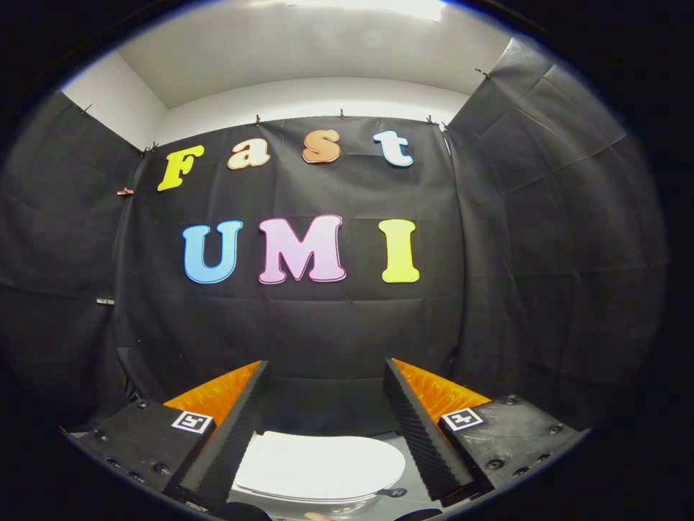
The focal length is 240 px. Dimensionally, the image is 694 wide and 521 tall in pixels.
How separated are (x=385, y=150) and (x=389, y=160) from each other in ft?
0.238

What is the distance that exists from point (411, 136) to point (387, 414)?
1.611 m

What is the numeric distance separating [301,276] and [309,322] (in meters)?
0.205

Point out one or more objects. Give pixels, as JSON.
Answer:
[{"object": "white ceiling", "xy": [323, 58]}, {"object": "white toilet lid", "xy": [319, 466]}]

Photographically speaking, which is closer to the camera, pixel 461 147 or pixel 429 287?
pixel 429 287

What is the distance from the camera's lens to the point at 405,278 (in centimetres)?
94.3

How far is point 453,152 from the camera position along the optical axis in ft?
3.735

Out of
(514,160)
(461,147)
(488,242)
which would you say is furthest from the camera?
(461,147)

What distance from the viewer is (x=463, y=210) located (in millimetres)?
1058

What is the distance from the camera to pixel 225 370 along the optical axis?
0.815 meters

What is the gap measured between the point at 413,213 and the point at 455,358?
79.7cm

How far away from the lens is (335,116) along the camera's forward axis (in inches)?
43.75

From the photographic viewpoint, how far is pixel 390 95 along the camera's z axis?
126.2 centimetres

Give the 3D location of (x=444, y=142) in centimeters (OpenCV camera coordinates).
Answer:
(58.1, -79.2, 114.8)

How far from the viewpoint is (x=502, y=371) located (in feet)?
2.402

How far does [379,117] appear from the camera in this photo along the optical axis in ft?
3.756

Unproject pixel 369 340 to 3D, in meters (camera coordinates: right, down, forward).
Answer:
(0.093, 0.356, 0.874)

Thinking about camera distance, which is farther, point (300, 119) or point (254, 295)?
point (300, 119)
